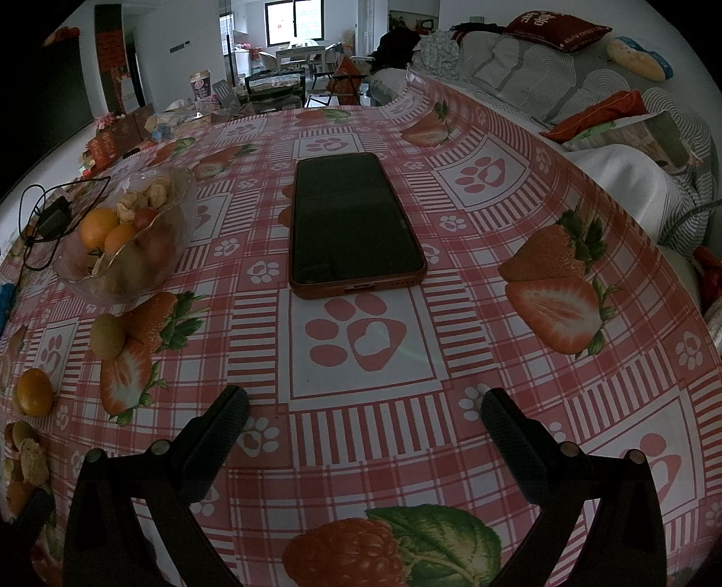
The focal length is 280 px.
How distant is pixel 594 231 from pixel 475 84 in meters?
1.849

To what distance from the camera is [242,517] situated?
7.9 cm

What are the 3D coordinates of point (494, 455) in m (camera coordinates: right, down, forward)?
(0.054, 0.060, 0.094)

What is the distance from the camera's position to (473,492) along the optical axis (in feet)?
0.280

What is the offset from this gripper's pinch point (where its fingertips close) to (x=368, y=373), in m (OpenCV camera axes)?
(0.001, -0.009, -0.011)

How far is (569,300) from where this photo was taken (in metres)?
0.124

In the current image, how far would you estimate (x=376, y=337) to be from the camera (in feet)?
0.423

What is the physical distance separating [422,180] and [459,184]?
3.2 centimetres

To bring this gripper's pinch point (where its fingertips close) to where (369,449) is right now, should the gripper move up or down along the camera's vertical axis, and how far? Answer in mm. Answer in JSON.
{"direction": "down", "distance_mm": 18}

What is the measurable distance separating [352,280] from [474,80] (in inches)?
78.57

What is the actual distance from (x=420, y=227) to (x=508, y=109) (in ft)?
4.362

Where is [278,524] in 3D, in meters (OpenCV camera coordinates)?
(-0.032, 0.081, 0.079)

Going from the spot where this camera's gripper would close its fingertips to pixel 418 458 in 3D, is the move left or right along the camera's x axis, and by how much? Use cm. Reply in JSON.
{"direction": "right", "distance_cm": 2.0}

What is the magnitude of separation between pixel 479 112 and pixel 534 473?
0.265 metres

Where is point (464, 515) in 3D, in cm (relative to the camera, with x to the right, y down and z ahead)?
(3.9, 7.9, 8.0)

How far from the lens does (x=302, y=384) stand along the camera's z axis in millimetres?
115

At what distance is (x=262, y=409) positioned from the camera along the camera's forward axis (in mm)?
107

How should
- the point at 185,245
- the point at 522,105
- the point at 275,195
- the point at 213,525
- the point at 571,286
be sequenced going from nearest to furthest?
the point at 213,525
the point at 571,286
the point at 185,245
the point at 275,195
the point at 522,105

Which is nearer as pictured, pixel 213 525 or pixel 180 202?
pixel 213 525

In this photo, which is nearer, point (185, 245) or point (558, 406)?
point (558, 406)

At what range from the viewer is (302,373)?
11.8 cm

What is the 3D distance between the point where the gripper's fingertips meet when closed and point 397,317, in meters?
0.036

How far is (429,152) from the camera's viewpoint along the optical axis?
0.799ft

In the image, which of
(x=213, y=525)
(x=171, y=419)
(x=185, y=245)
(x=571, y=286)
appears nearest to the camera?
(x=213, y=525)

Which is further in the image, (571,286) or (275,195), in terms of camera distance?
(275,195)

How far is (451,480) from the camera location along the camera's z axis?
8.9 centimetres

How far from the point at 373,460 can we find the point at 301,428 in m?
0.031
